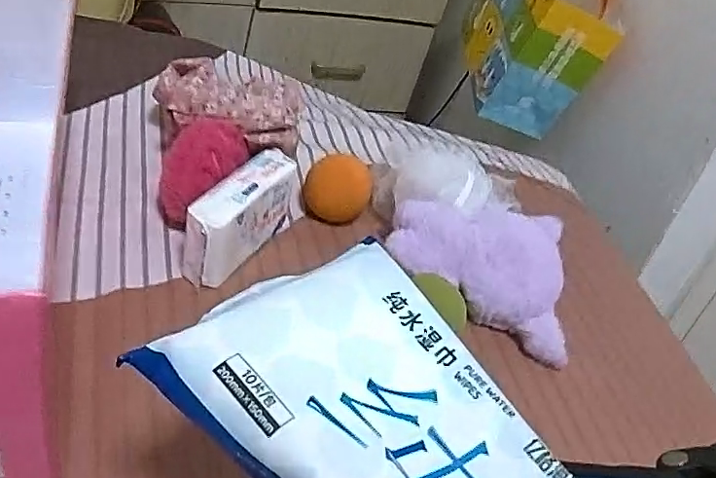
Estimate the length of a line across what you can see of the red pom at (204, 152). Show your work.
Actual span ≈ 5.9 cm
Endpoints: (157, 203), (233, 123)
Span in the image = √((233 - 157)² + (203 - 123)²) = 110 px
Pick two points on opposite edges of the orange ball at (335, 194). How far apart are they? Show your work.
Actual span ≈ 4.4 cm
Endpoints: (324, 223), (352, 154)
Span in the image = √((352 - 324)² + (223 - 154)²) = 74 px
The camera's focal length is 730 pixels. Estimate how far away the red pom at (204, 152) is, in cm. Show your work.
Depth = focal length × actual span / span in the image = 730 × 5.9 / 110 = 39.2 cm
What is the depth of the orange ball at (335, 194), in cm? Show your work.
Depth = focal length × actual span / span in the image = 730 × 4.4 / 74 = 43.4 cm
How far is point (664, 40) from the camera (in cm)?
78.1
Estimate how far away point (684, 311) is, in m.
0.930
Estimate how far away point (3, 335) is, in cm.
17.5
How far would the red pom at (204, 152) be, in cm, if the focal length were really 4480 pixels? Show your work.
Depth = focal length × actual span / span in the image = 4480 × 5.9 / 110 = 240.3 cm
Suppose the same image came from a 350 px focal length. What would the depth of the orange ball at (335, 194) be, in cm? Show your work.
Depth = focal length × actual span / span in the image = 350 × 4.4 / 74 = 20.8 cm
